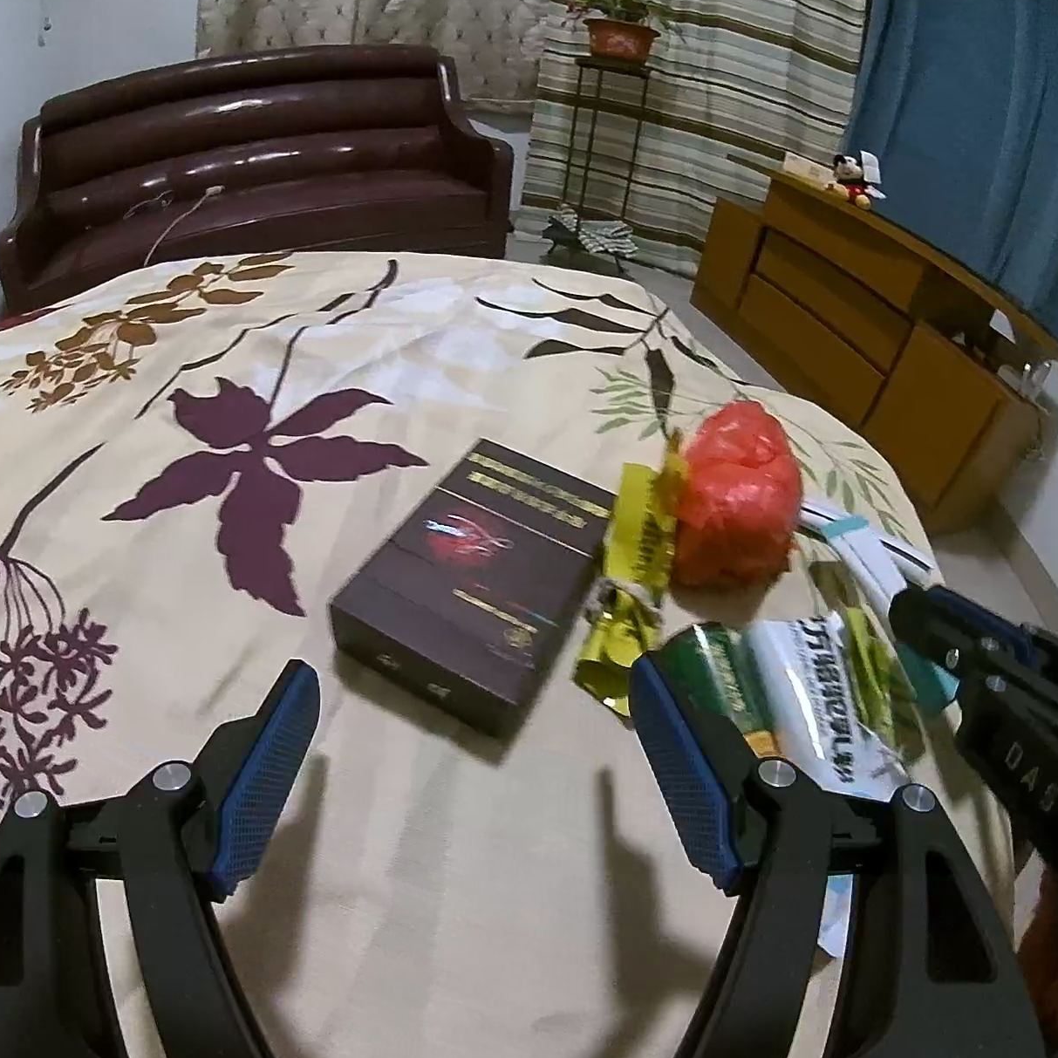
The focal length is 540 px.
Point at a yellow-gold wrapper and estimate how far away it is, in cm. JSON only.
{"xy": [627, 592], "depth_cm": 15.4}
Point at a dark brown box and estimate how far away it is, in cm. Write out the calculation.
Position in the image: (474, 575)
Edges: (393, 533), (573, 627)
Apparent span = √((573 − 393)² + (627 − 533)²) = 203 px
Real span ≈ 5.8 cm
Distance from the camera = focal length × real span / apparent span = 540 × 5.8 / 203 = 15.4 cm
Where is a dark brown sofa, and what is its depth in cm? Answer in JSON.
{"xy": [256, 165], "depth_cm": 159.4}
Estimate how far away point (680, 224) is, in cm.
196.2
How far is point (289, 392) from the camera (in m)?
0.238
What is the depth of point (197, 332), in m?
0.274
